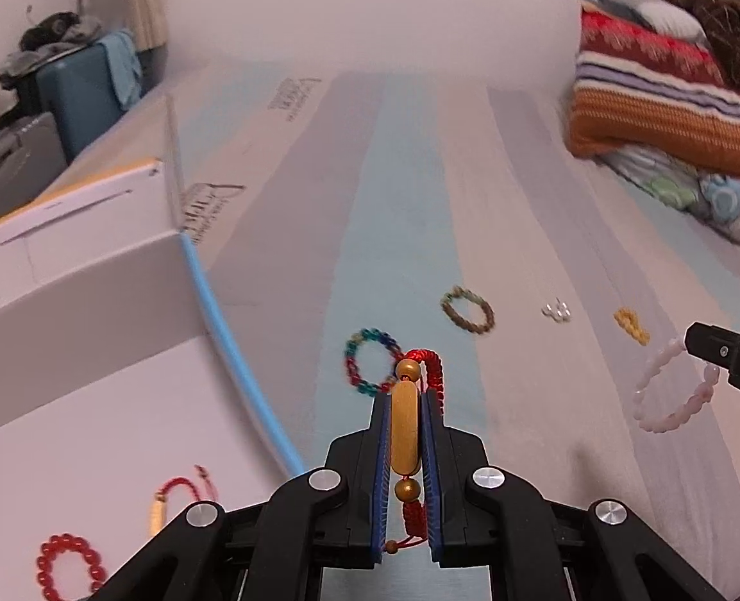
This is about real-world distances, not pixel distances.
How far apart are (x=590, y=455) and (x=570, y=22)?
4.187ft

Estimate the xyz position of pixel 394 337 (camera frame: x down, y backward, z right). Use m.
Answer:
(0.036, -0.384, 0.023)

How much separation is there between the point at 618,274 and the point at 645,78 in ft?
1.98

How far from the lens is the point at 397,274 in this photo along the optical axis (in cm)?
45.7

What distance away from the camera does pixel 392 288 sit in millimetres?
436

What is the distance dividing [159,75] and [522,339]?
142.1 cm

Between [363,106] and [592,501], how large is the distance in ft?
3.08

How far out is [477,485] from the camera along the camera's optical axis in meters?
0.07

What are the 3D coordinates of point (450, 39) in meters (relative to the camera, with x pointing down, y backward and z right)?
(-0.803, -1.000, 0.227)

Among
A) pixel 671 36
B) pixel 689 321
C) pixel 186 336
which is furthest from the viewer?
pixel 671 36

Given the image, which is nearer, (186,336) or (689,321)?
(186,336)

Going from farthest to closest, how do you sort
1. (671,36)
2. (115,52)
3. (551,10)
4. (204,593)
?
1. (551,10)
2. (115,52)
3. (671,36)
4. (204,593)

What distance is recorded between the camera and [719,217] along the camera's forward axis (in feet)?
2.13

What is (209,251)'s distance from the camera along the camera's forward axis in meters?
0.47

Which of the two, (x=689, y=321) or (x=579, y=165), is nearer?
(x=689, y=321)

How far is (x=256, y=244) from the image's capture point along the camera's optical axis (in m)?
0.49

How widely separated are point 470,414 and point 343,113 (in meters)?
0.79

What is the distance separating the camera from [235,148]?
0.72 meters

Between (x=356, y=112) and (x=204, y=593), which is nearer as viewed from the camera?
(x=204, y=593)

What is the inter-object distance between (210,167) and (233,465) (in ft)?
1.85

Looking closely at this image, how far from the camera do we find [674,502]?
9.92 inches

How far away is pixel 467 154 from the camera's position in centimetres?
75.2

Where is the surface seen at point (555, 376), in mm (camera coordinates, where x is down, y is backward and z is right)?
(76, -357, 184)
